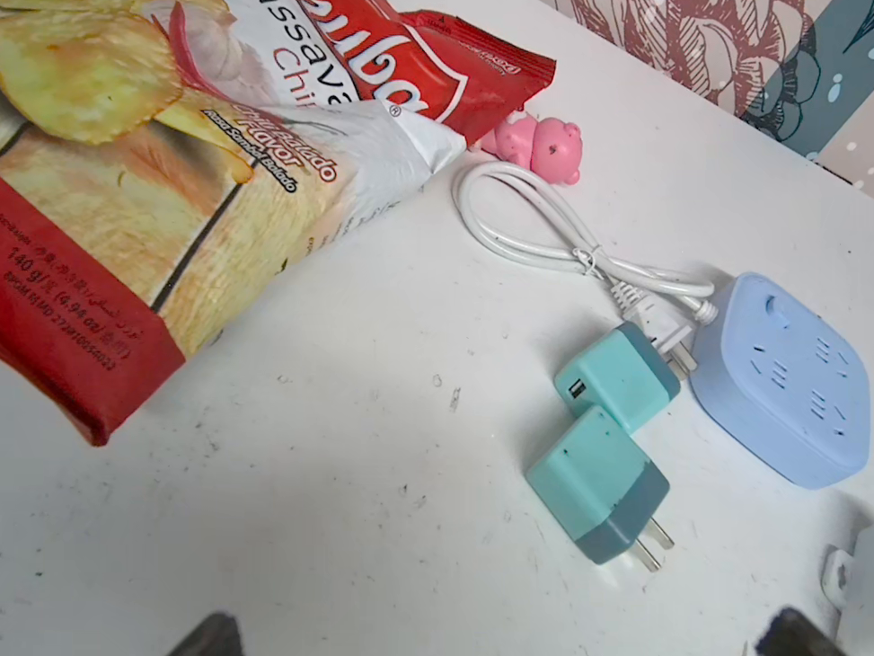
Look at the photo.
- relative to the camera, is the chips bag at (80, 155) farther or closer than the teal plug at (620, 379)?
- Closer.
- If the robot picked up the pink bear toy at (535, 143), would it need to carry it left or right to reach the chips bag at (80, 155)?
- Left.
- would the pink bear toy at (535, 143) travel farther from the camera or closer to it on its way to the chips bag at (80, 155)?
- Closer.
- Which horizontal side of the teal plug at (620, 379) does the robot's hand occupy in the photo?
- Left.
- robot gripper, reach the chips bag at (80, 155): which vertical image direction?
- Up.
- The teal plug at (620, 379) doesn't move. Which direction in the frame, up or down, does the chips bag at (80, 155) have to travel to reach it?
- Down.
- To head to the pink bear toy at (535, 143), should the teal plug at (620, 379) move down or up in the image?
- Up.
